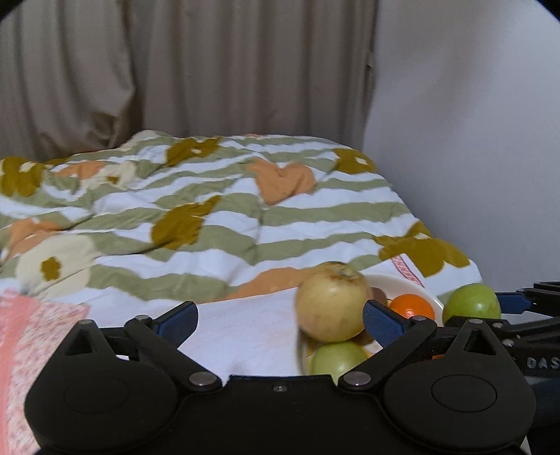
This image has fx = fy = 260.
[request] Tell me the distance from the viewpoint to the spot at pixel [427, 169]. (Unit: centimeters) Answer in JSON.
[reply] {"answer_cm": 82.9}
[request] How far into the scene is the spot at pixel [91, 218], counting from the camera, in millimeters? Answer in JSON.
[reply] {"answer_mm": 642}
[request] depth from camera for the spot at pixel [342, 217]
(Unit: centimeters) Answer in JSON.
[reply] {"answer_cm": 71.9}
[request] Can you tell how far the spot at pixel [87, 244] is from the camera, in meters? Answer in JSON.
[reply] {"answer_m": 0.528}
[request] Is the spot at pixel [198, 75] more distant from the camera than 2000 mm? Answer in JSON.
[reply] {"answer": false}
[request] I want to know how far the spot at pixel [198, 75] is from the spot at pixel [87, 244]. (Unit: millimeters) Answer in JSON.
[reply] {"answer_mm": 888}
